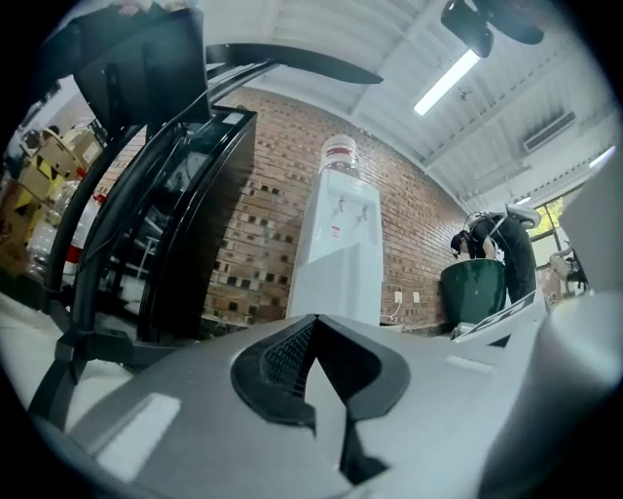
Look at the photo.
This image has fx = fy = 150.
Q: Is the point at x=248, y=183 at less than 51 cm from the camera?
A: no
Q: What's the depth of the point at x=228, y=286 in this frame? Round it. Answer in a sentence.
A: The distance from the camera to the point at x=228, y=286 comes out to 66 cm.
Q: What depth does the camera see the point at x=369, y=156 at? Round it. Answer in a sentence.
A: The z-distance from the camera to the point at x=369, y=156 is 146 cm.
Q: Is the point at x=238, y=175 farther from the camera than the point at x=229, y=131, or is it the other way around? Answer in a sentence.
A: Measured from the camera, the farther of the point at x=238, y=175 and the point at x=229, y=131 is the point at x=238, y=175.
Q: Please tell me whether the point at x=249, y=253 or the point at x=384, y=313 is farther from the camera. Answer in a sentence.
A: Depth comparison of the point at x=249, y=253 and the point at x=384, y=313: the farther is the point at x=384, y=313.
